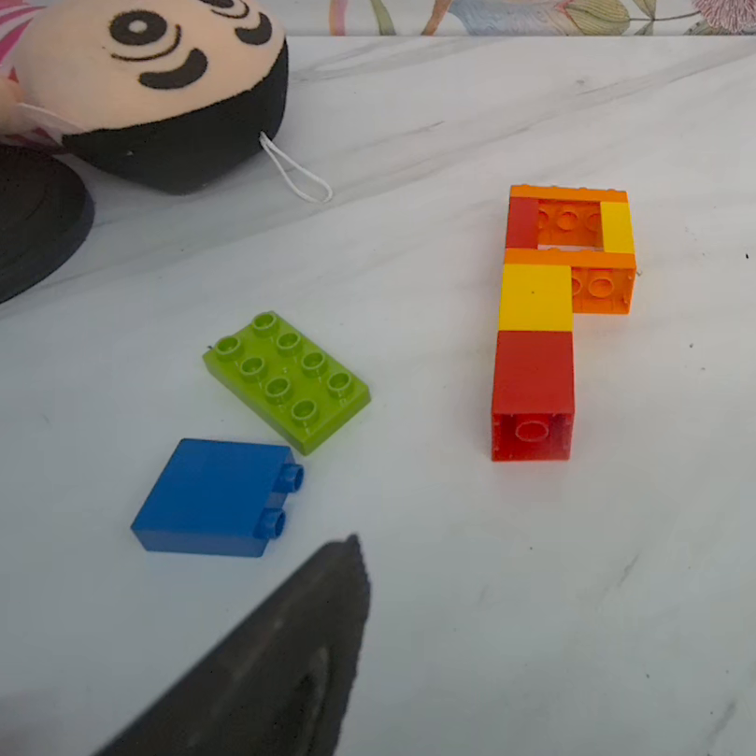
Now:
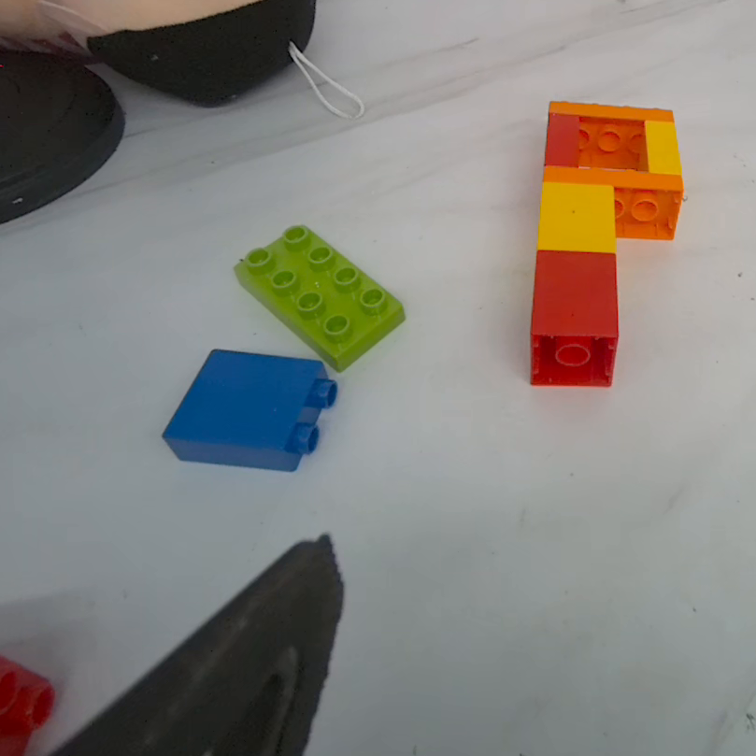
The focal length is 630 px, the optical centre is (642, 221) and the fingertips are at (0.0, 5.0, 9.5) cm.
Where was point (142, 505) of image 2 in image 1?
[106, 599]
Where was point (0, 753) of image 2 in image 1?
out of view
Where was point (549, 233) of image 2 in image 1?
[509, 313]
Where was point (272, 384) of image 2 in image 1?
[240, 471]
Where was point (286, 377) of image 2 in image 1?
[254, 463]
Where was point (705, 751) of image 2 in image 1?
out of view
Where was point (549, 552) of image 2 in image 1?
[509, 626]
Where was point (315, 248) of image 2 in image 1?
[283, 333]
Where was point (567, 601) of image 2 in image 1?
[526, 673]
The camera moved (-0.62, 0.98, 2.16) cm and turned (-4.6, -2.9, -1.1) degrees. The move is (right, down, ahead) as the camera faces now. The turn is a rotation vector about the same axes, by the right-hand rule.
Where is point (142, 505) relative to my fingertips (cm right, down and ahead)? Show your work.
Same point in image 1: (106, 599)
Lens distortion: small
Corrected for the turn = (106, 599) rotated by (4.6, 2.9, 1.1) degrees = (173, 511)
Parallax in x = 173 − 142 = 31 px
Pixels from centre = 173 − 642 = -469 px
Depth = (focal length × move right − pixels from centre × move ahead) / parallax = (630 × (-0.62) − (-469) × 2.16) / 31 = (-390.6 − (-1013.04)) / 31 = 622.44 / 31 = 20.1 cm
Right of the camera ≈ -16.0 cm
Down from the camera ≈ 8.5 cm
From the fingertips = (right, down, depth) − fingertips = (-16.0, 8.5, 20.1) − (0.0, 5.0, 9.5) = (-16.0, 3.5, 10.6) cm
If I closed now, would that point be between the fingertips? no
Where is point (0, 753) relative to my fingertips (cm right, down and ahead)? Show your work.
Same point in image 1: out of view, so can't triangulate
Estimated depth ≈ 15.0 cm
Right of the camera ≈ -15.3 cm
Down from the camera ≈ 11.9 cm
From the fingertips = (right, down, depth) − fingertips = (-15.3, 11.9, 15.0) − (0.0, 5.0, 9.5) = (-15.3, 6.9, 5.5) cm
If I closed now, would that point be between the fingertips? no
